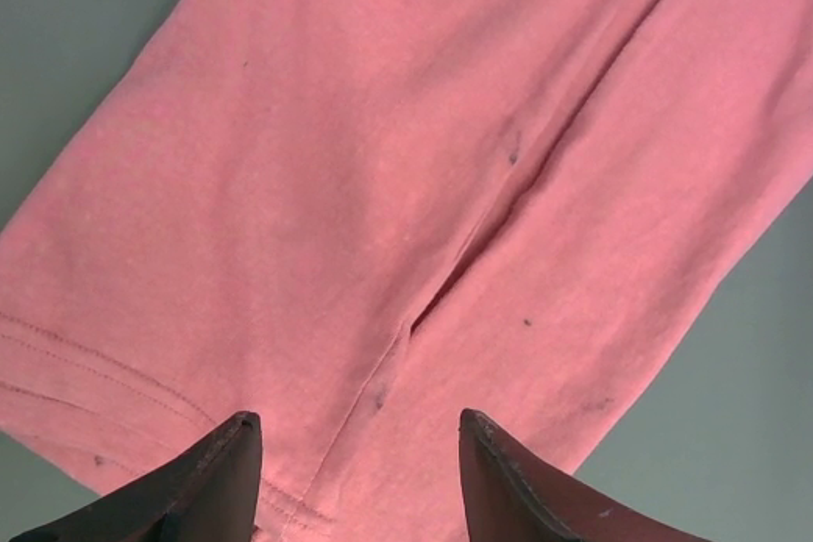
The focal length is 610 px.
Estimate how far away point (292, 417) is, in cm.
24.2
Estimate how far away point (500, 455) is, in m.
0.11
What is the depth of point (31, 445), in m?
0.22
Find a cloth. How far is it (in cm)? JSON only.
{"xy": [369, 203], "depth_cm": 22.8}
